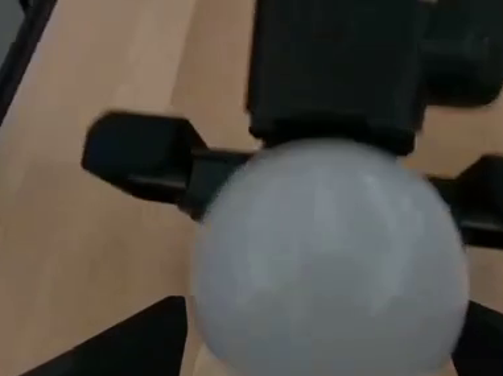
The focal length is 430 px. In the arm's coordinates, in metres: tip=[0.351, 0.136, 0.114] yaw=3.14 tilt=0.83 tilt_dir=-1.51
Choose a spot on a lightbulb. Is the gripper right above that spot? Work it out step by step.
Lightbulb: pixel (332, 279)
Going straight down, the gripper lands at: (315, 312)
Error right in the picture ~ 0.003 m
Error up in the picture ~ -0.001 m
Picture right, in the arm's axes = (cos(yaw), sin(yaw)) = (cos(3.14), sin(3.14)) = (-1.000, 0.002)
Picture up, in the arm's axes = (-sin(yaw), cos(yaw)) = (-0.002, -1.000)
Move = error right * picture right + error up * picture up = 0.003 * (-1.000, 0.002) + (-0.001) * (-0.002, -1.000) = (-0.003, 0.001) m
Goal = tip + move = (0.351, 0.136) + (-0.003, 0.001) = (0.348, 0.137) m
Distance to move = sqrt((-0.003)**2 + 0.001**2) = 0.003 m
Lined up (within 0.02 m)? 0.003 < 0.02, so yes
